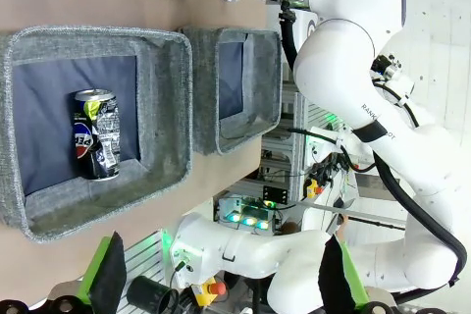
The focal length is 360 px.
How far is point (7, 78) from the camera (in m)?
0.279
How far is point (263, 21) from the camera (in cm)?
86.4
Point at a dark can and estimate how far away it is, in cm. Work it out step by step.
Pixel: (96, 116)
Edge pixels: (96, 89), (96, 180)
Size in pixels = 180 − 89 = 91 px
Actual size ≈ 11.5 cm
Depth = focal length × actual size / size in pixels = 360 × 11.5 / 91 = 45.5 cm
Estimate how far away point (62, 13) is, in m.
0.396
